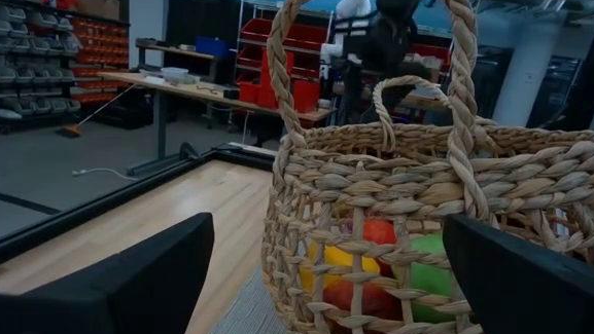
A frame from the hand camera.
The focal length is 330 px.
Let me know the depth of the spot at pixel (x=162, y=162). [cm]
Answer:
287.7
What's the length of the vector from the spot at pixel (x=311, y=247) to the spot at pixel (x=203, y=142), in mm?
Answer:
3406
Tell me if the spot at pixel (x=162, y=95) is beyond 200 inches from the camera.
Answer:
No
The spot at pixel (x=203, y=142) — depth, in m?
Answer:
3.435
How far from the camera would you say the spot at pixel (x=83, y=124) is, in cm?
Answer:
377.5
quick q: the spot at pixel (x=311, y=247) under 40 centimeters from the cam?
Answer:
Yes
